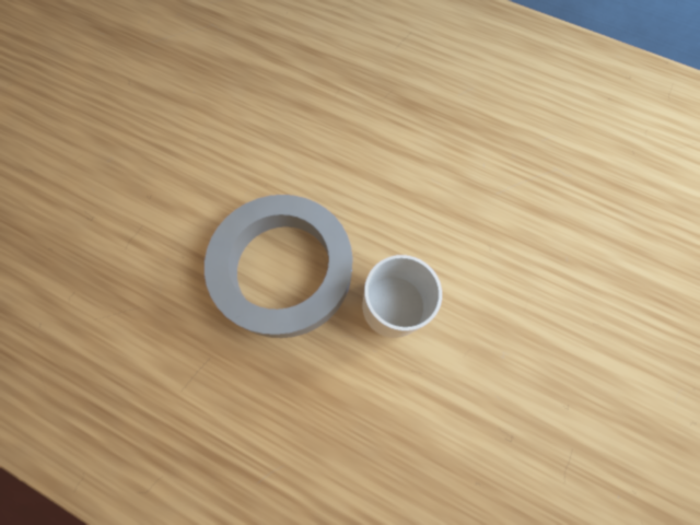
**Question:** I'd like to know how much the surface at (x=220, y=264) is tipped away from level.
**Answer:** approx. 0 deg

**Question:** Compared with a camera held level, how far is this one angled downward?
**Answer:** approx. 71 deg

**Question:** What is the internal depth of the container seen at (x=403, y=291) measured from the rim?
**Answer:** approx. 0.05 meters

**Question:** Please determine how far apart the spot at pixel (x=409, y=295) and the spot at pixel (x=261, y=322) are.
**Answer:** approx. 0.12 meters

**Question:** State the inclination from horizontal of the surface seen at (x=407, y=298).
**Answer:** approx. 0 deg

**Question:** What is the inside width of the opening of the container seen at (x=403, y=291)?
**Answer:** approx. 0.05 meters

